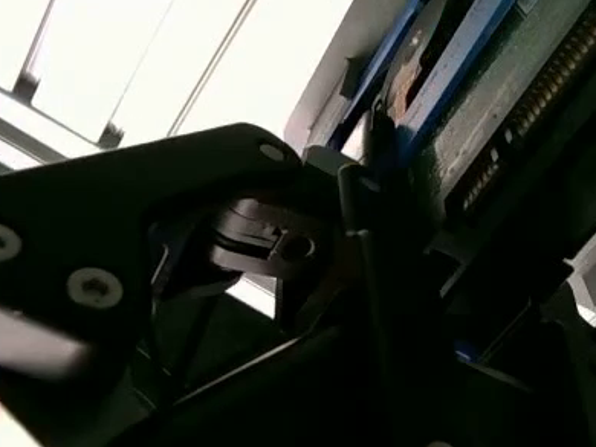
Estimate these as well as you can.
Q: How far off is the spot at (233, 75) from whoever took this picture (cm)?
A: Depth: 25.3 centimeters.
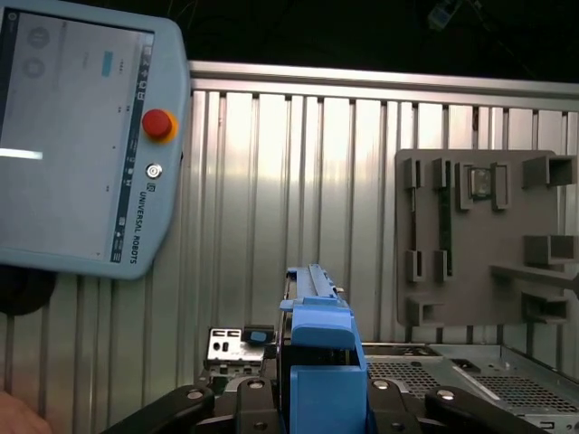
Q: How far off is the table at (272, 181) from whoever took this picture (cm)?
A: Depth: 43.5 centimeters.
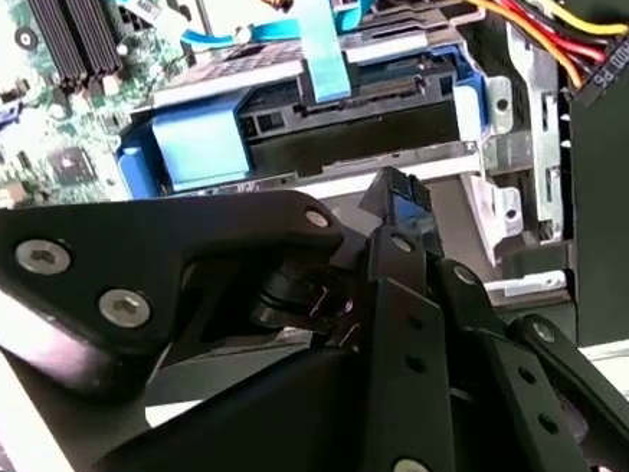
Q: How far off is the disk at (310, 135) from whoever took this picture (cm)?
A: Depth: 17.9 centimeters.
